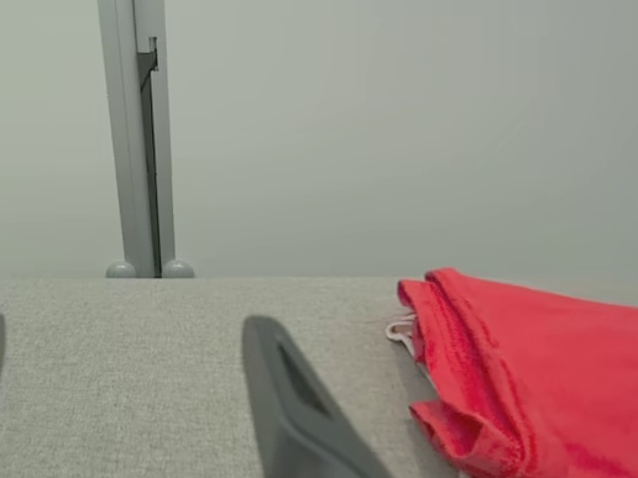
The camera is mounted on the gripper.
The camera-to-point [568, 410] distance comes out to 28cm.
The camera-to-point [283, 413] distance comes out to 8cm.
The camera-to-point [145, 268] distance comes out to 73cm.
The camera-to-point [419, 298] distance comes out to 34cm.
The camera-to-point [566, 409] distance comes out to 28cm.
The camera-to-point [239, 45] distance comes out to 63cm.
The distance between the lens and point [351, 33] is 64cm.
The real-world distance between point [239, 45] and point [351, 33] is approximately 11cm.
